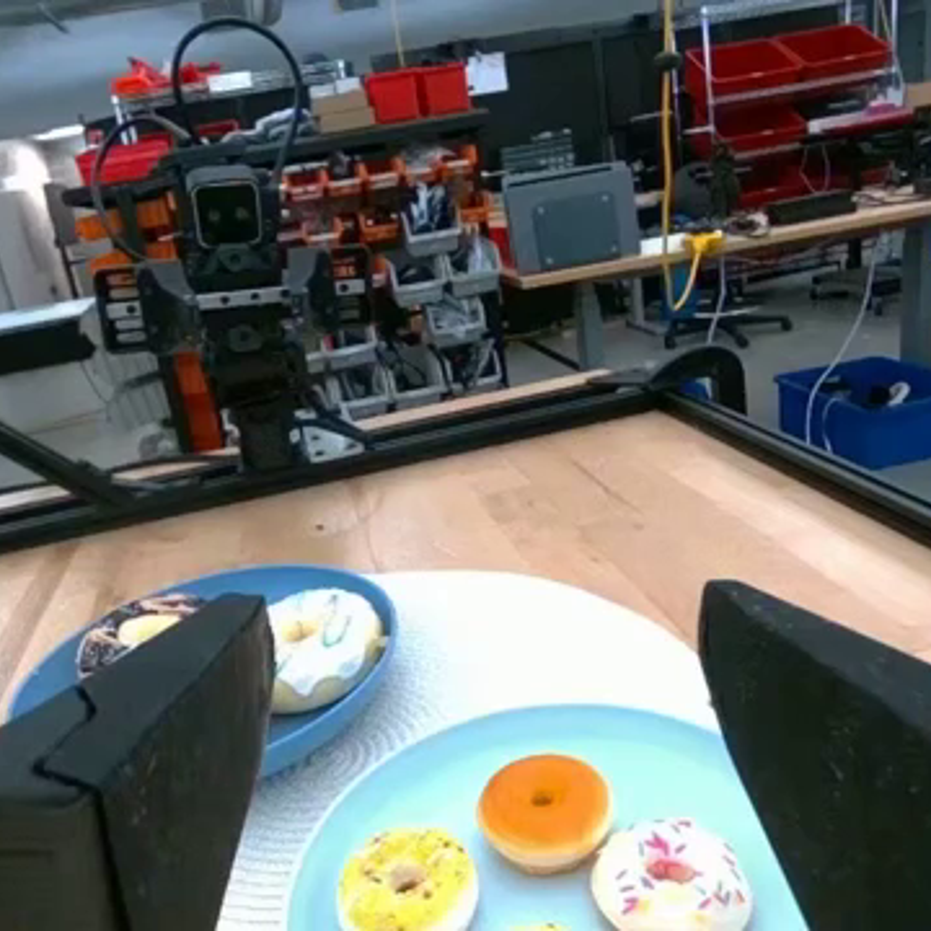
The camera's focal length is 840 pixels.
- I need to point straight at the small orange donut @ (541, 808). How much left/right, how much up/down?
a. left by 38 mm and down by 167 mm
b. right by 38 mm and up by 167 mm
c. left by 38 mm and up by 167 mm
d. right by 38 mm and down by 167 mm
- d.
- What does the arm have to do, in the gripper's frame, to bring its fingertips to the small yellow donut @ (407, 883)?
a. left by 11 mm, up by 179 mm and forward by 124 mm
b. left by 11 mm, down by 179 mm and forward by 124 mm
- b.
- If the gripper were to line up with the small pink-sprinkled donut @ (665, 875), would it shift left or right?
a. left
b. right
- b.
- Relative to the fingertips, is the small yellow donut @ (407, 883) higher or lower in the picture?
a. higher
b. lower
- b.
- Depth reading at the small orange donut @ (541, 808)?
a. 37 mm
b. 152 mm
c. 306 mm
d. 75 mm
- c.
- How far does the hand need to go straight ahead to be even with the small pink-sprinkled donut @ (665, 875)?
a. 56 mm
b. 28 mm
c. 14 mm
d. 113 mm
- d.
